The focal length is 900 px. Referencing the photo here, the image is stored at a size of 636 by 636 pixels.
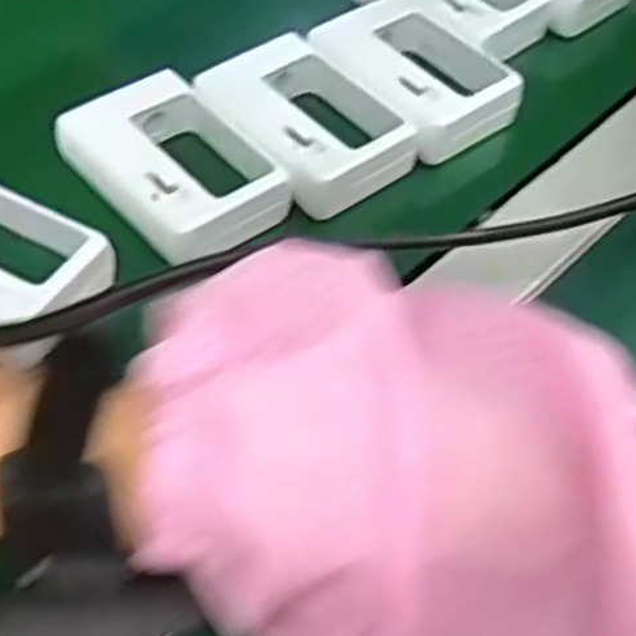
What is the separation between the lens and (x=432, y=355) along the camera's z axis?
0.896 feet

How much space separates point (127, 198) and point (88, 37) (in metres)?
0.444

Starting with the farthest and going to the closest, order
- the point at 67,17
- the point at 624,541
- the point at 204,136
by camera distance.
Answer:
1. the point at 67,17
2. the point at 204,136
3. the point at 624,541

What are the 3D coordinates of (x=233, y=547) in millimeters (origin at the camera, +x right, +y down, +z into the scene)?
(-23, 61, 237)

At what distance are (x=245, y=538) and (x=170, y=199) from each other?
0.640ft

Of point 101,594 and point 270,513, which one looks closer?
point 270,513

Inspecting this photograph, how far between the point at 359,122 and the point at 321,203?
0.069 meters

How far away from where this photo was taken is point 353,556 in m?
0.237

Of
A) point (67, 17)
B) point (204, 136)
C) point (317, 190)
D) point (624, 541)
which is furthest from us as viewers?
point (67, 17)

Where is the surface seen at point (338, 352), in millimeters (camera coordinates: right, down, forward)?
(5, 10, 241)

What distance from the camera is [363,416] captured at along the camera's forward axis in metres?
0.239

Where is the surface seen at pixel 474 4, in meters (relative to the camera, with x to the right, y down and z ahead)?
(0.083, -0.165, 0.494)

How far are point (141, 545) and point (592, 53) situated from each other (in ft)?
1.430

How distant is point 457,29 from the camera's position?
1.580 feet

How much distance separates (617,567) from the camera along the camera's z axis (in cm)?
22.4

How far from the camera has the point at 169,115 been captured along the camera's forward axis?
1.454 feet

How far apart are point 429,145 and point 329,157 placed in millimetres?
54

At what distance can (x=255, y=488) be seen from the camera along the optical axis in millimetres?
232

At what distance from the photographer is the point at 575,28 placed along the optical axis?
0.511 metres

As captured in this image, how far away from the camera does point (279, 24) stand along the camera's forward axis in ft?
2.864

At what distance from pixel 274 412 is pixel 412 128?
9.11 inches
